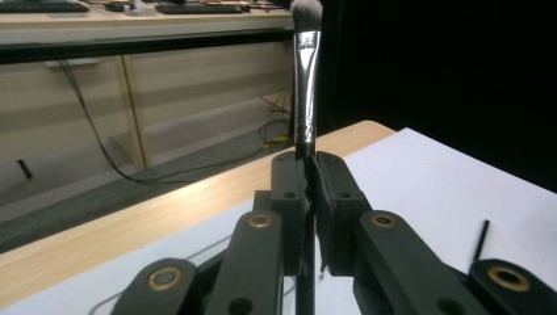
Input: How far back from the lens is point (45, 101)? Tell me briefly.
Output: Estimated at 1.10 metres.
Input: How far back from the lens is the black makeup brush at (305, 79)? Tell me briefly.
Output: Estimated at 0.09 metres.
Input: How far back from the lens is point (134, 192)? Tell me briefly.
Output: Estimated at 1.41 metres.
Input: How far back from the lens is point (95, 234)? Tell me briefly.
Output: Estimated at 0.37 metres.
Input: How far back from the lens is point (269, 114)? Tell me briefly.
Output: Estimated at 2.25 metres.
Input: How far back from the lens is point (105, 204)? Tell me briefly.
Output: Estimated at 1.33 metres.
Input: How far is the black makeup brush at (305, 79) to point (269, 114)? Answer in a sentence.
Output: The distance is about 2.18 metres.
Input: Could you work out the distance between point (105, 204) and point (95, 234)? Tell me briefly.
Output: 1.12 metres
